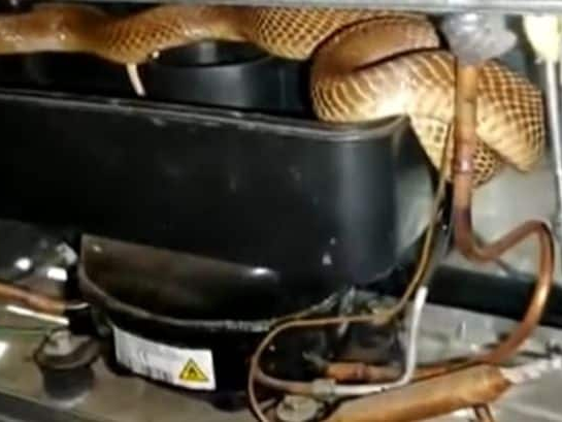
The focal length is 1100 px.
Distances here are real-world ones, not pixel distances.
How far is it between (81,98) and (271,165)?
0.46 feet

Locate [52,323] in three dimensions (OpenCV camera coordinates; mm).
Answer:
(-198, 97, 955)

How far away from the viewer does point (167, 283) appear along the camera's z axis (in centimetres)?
82

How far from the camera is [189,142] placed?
660 mm

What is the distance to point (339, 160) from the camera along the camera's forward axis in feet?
2.03

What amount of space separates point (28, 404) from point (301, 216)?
1.04 ft

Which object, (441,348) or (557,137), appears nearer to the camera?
(557,137)

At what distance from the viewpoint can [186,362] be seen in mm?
782

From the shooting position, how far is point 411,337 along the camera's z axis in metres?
0.71

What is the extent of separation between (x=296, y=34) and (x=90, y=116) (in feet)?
0.49

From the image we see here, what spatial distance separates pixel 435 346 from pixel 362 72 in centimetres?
29

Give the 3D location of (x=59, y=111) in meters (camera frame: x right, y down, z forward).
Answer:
(-0.14, -0.06, 0.70)

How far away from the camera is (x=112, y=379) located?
2.80ft

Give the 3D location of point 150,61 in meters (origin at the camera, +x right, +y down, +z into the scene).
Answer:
(-0.09, -0.11, 0.78)

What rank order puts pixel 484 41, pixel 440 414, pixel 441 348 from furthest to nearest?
pixel 441 348 > pixel 440 414 > pixel 484 41

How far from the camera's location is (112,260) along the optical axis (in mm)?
848

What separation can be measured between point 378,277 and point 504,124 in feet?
0.40

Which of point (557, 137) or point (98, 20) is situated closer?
point (557, 137)

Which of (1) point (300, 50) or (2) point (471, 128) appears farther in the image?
(1) point (300, 50)

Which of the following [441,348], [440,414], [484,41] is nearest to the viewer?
[484,41]

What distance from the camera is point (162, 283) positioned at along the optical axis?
82 cm

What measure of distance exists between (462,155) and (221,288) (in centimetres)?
24

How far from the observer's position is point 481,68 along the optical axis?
2.08 feet
